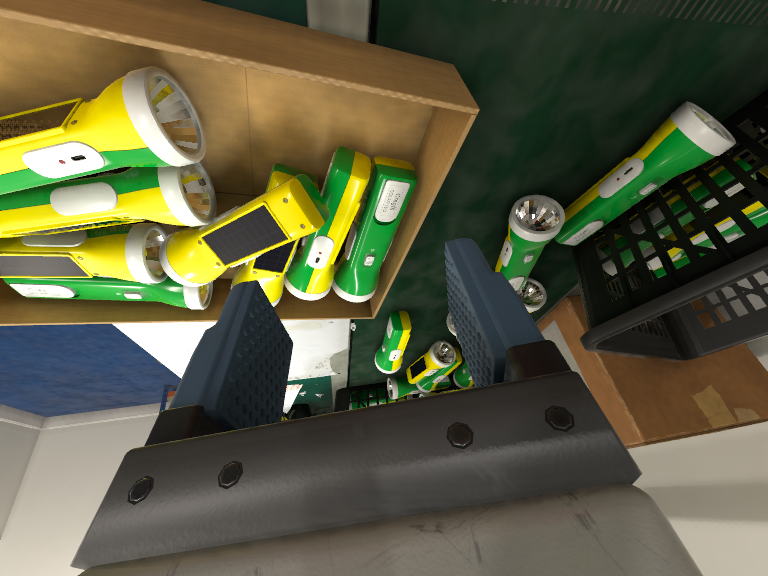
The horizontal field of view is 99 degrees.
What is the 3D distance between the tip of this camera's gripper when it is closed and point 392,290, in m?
0.385

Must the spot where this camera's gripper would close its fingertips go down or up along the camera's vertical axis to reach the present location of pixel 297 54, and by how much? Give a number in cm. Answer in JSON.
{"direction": "up", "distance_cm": 14.0}

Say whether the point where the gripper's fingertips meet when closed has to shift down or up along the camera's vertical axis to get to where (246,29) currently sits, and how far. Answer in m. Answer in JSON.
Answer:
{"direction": "up", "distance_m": 0.155}

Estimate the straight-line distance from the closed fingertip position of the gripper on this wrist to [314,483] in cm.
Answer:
8.0

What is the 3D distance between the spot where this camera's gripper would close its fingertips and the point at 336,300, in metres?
0.315

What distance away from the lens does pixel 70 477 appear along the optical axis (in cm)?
257.3

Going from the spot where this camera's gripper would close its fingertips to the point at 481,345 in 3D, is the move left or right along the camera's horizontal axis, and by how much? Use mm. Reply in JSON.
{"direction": "right", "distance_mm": 35}

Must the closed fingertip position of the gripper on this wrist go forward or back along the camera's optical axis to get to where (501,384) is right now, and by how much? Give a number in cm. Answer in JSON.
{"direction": "back", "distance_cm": 6.6}

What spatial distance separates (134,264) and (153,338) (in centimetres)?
28.4

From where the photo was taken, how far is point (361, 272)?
376 mm

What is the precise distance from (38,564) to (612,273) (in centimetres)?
383.6

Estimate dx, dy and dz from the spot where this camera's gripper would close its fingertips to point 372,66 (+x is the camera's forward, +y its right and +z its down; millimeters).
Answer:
(78, 2, -146)

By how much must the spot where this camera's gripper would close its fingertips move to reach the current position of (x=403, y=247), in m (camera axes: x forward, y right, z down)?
(0.204, 0.029, -0.045)

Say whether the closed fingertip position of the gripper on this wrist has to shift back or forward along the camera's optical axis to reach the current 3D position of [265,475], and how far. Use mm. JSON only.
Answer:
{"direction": "back", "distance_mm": 71}

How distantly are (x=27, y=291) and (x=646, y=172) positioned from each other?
0.634m

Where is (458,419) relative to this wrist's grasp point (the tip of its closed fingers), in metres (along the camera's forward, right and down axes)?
(-0.070, 0.023, 0.021)

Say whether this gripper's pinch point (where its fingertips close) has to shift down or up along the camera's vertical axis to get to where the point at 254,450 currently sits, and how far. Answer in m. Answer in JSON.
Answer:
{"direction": "down", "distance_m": 0.028}

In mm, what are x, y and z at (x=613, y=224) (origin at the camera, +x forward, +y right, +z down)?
(453, 319, -88)

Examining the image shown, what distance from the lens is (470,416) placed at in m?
0.061

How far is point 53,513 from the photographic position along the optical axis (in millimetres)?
2443
